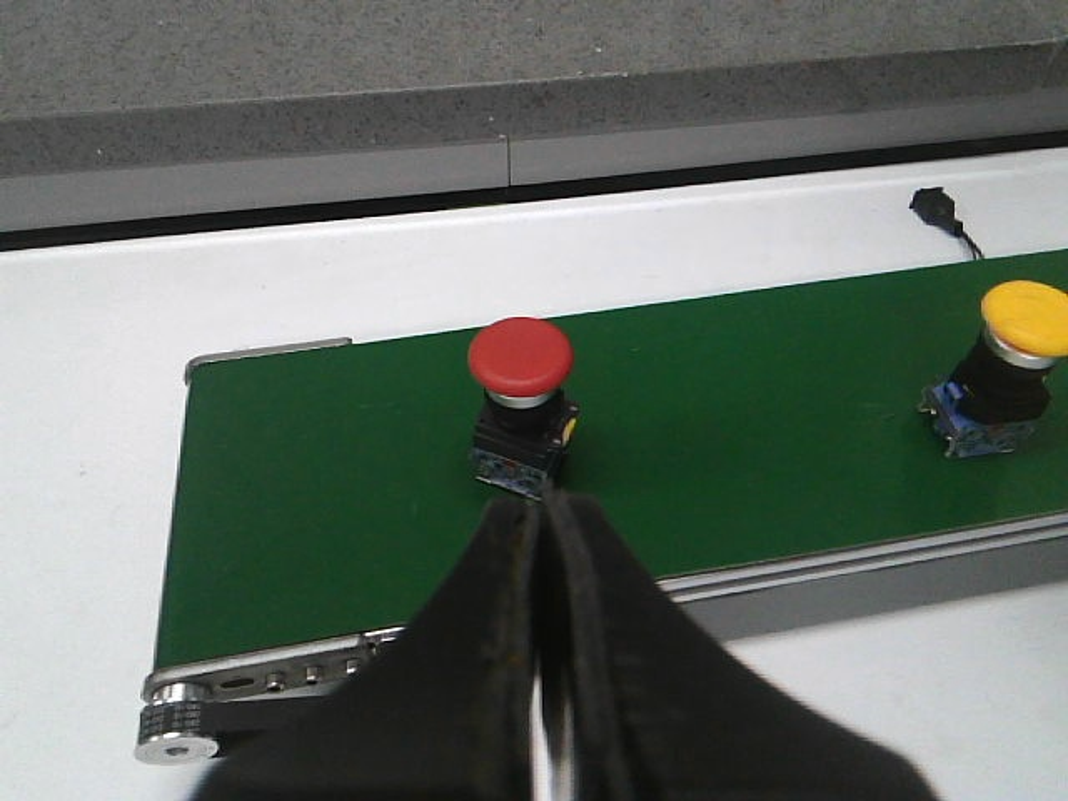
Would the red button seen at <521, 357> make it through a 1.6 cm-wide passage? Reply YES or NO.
NO.

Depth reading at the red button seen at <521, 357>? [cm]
Roughly 30 cm.

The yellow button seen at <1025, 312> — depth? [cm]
Roughly 31 cm.

